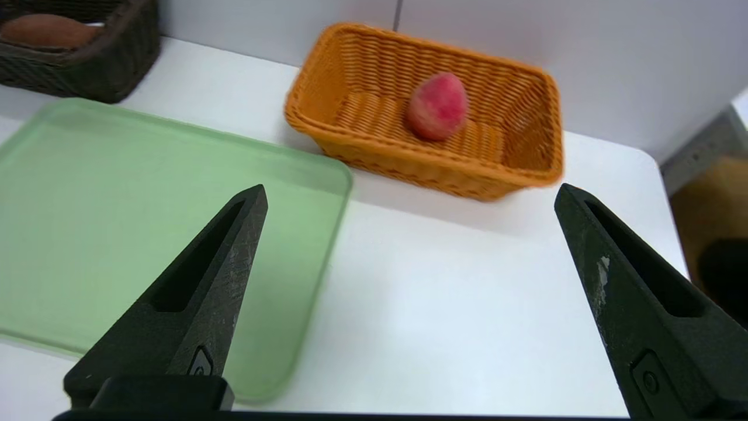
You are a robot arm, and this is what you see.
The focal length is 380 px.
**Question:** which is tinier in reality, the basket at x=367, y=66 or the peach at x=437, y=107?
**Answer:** The peach

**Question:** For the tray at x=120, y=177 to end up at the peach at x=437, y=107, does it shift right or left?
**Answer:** Right

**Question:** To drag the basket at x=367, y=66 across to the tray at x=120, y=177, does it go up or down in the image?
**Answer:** Down

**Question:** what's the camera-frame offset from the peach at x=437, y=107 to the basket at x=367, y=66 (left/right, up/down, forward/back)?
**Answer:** 8.3 centimetres left / 7.1 centimetres up / 6.0 centimetres forward

